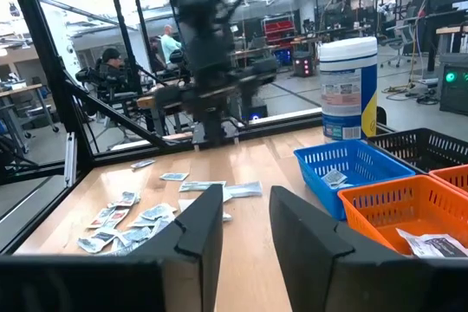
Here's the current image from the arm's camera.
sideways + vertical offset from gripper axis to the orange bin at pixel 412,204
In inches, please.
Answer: 9.2 to the right; 4.9 down
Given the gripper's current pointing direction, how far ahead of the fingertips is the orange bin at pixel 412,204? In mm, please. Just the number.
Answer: 216
